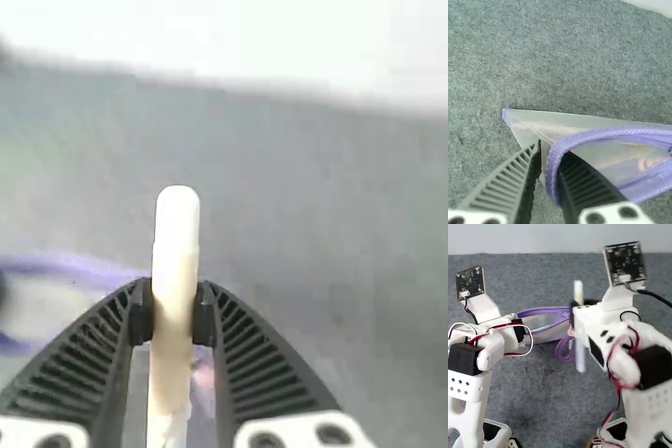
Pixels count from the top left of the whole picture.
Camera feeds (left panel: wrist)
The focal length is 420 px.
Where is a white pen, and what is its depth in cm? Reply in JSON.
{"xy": [173, 280], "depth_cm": 12.0}
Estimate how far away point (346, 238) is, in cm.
40.9
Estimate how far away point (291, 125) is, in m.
0.490
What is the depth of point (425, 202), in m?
0.420
